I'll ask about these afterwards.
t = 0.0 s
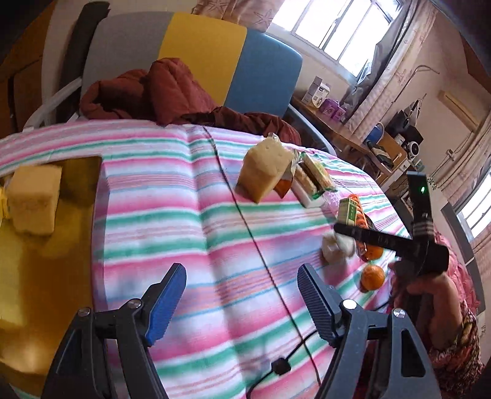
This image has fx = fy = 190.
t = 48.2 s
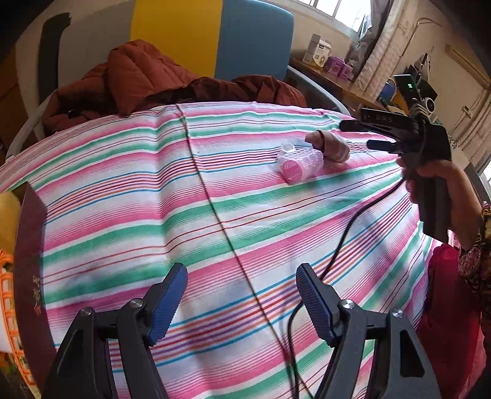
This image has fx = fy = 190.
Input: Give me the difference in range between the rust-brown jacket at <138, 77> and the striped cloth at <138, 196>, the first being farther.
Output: In this image, the rust-brown jacket at <138, 77> is behind the striped cloth at <138, 196> by roughly 50 mm.
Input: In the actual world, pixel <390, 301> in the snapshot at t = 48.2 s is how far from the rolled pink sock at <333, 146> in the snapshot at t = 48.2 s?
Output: The estimated distance from the rolled pink sock at <333, 146> in the snapshot at t = 48.2 s to pixel <390, 301> in the snapshot at t = 48.2 s is 254 mm.
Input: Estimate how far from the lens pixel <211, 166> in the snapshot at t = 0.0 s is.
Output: From where the picture was taken, pixel <211, 166> in the snapshot at t = 0.0 s is about 317 mm away.
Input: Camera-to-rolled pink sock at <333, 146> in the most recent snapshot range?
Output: The rolled pink sock at <333, 146> in the most recent snapshot is at a depth of 273 mm.
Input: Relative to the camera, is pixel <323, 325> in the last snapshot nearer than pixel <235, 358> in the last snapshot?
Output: Yes
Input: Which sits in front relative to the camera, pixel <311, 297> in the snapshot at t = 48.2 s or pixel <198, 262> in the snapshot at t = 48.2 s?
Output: Of pixel <311, 297> in the snapshot at t = 48.2 s and pixel <198, 262> in the snapshot at t = 48.2 s, the one in front from the camera's view is pixel <311, 297> in the snapshot at t = 48.2 s.
